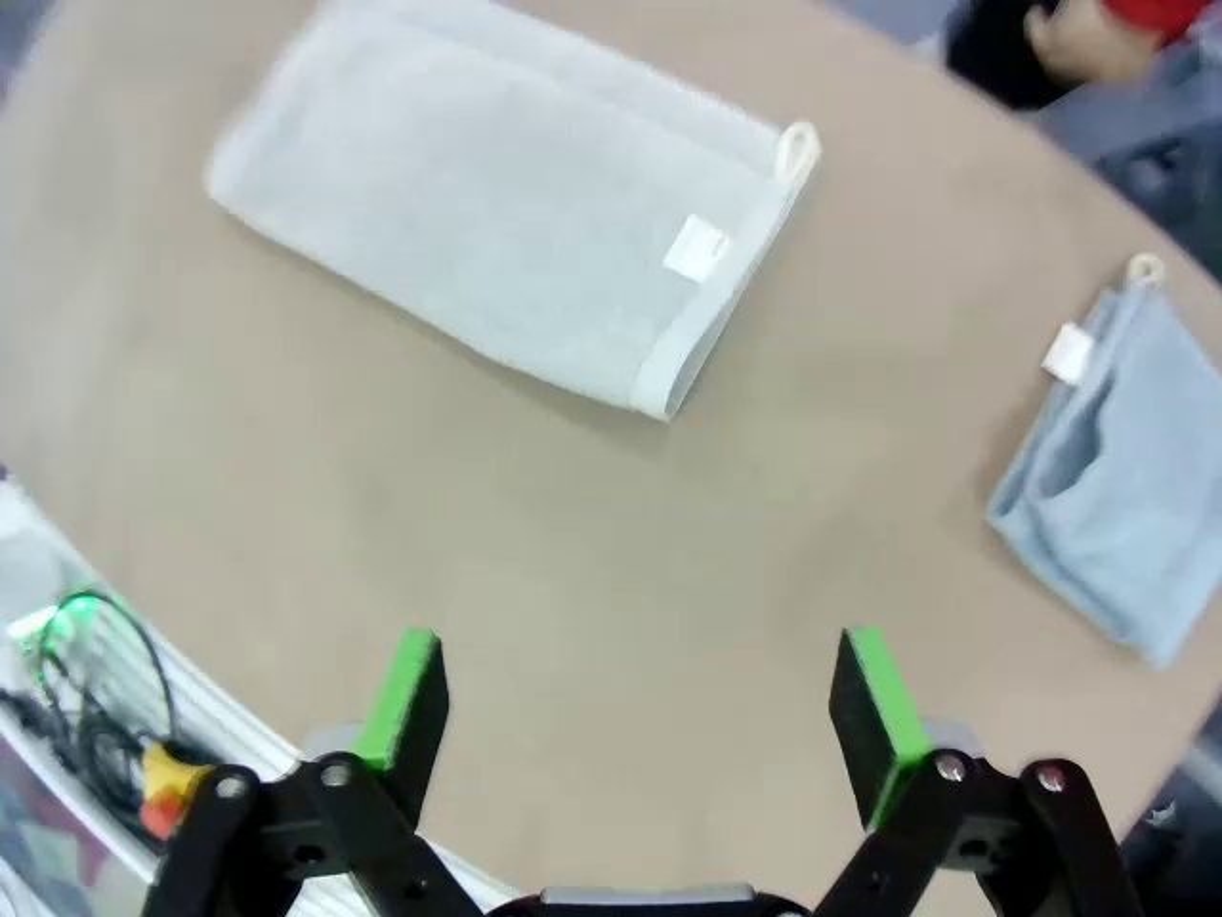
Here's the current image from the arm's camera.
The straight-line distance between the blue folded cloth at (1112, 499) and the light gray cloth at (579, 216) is 13 in.
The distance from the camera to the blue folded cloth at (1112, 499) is 12 in.
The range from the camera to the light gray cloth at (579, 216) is 15 in.
